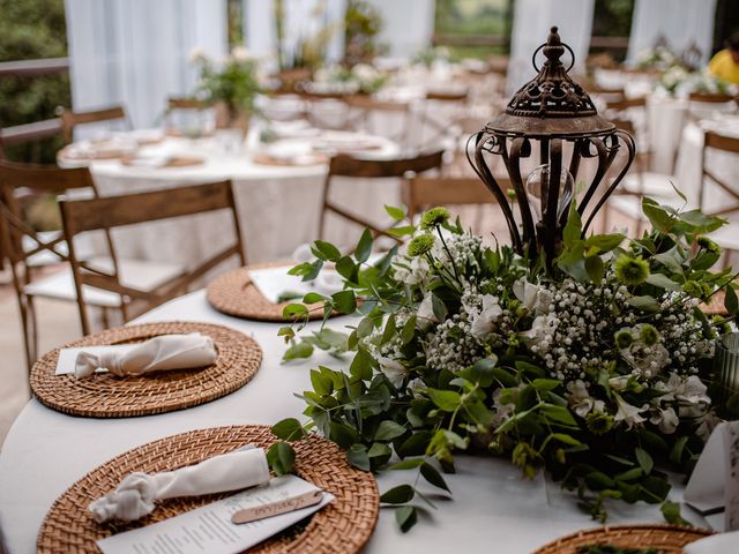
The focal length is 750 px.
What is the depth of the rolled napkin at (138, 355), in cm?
121.6
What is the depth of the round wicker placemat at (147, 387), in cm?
116.9
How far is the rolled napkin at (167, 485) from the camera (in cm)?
88.5
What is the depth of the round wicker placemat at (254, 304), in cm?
155.5
